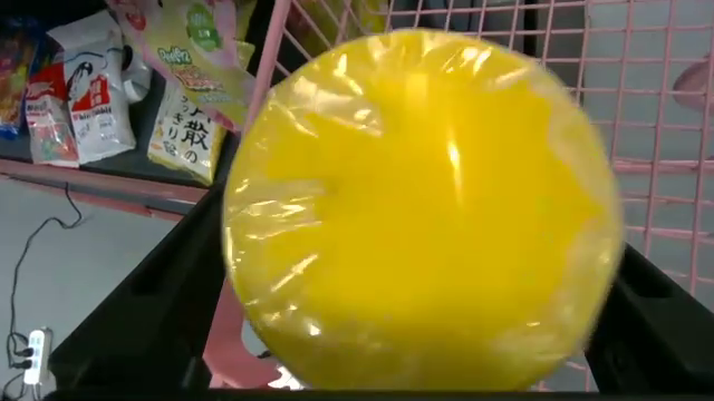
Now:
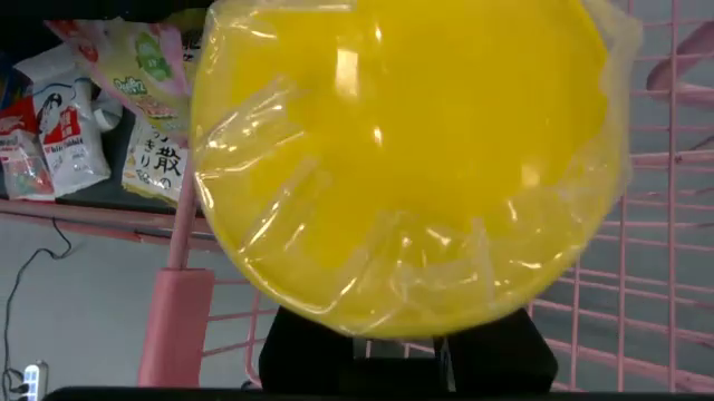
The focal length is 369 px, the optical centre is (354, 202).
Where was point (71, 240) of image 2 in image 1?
[82, 210]
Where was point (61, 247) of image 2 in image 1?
[72, 217]
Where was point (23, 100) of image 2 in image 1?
[53, 67]
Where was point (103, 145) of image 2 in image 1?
[130, 116]
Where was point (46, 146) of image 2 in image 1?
[74, 113]
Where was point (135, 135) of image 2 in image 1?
[164, 107]
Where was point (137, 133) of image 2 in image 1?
[166, 104]
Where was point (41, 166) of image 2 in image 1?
[68, 133]
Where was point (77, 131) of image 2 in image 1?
[106, 100]
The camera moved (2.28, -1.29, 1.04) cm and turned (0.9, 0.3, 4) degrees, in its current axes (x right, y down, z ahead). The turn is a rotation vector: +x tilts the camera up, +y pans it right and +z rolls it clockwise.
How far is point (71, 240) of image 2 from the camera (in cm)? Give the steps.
Same point in image 1: (82, 210)
Lens distortion: small
Without the rotation = (82, 210) rotated by (-0.9, -0.3, -4) degrees = (80, 235)
Shift in x = 80 - 71 = 9 px, too small to triangulate
Estimated depth ~ 136.7 cm
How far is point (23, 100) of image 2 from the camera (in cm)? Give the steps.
Same point in image 1: (53, 67)
Lens distortion: small
Without the rotation = (53, 67) rotated by (-0.9, -0.3, -4) degrees = (43, 94)
Shift in x = 43 - 23 = 20 px
Pixels from centre = 43 - 354 = -311 px
Depth = (focal length * move right - pixels from centre * move ahead) / shift = (369 * 2.28 - (-311) * 1.04) / 20 = (841.32 - (-323.44)) / 20 = 1164.76 / 20 = 58.2 cm
